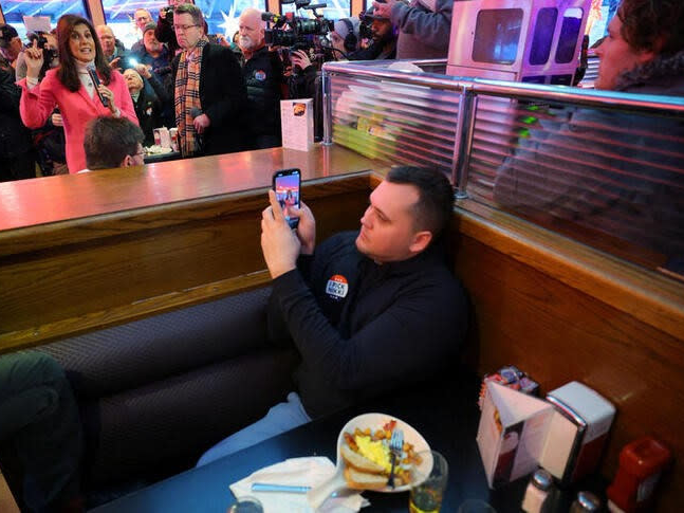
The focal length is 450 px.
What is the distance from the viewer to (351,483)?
0.94 m

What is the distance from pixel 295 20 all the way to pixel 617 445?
3.54 metres

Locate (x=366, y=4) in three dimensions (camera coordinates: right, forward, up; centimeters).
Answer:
(53, 976, 549)

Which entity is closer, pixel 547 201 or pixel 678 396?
pixel 678 396

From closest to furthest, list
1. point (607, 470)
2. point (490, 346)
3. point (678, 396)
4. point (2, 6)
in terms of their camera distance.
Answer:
point (678, 396) < point (607, 470) < point (490, 346) < point (2, 6)

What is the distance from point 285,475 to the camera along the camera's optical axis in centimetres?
100

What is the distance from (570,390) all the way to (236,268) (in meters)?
1.13

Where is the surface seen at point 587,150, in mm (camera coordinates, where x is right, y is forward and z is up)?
(601, 1105, 260)

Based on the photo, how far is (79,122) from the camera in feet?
8.66

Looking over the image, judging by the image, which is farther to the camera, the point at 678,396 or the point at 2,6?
the point at 2,6

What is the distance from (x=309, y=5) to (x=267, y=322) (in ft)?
10.2

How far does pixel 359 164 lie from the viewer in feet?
6.01

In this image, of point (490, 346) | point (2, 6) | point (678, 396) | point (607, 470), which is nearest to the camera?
point (678, 396)

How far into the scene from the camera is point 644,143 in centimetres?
100

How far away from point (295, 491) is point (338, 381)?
1.00 ft

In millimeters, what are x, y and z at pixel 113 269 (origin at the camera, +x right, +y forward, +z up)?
(-732, 1423, -40)

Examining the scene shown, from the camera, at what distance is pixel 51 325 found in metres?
1.40

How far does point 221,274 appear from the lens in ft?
5.34

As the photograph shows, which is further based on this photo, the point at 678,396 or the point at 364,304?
the point at 364,304

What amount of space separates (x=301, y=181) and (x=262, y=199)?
0.52 feet

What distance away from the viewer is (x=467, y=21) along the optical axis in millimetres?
2064

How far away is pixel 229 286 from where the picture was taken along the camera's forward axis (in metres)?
1.63

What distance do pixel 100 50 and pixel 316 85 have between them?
1.35 m
